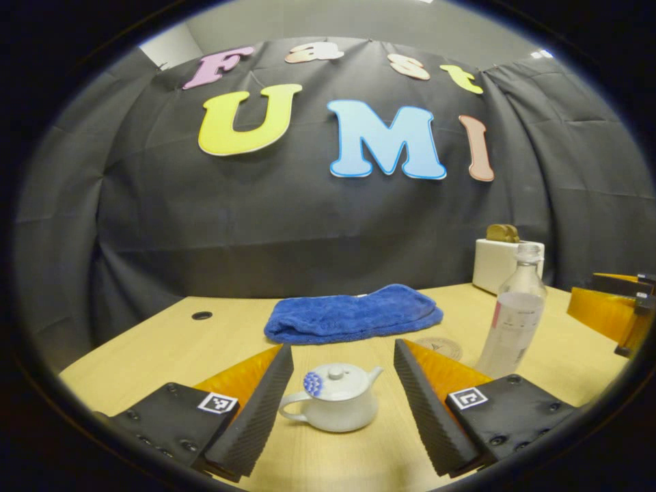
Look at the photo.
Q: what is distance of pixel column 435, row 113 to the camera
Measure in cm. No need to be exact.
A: ~60 centimetres
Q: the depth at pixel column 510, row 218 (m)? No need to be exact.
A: ~0.62 metres
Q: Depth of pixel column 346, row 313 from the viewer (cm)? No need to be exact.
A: ~43 centimetres
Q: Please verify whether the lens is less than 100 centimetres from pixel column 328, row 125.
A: yes
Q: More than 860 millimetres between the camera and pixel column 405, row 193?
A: no
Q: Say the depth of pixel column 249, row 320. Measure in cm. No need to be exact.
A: ~47 centimetres
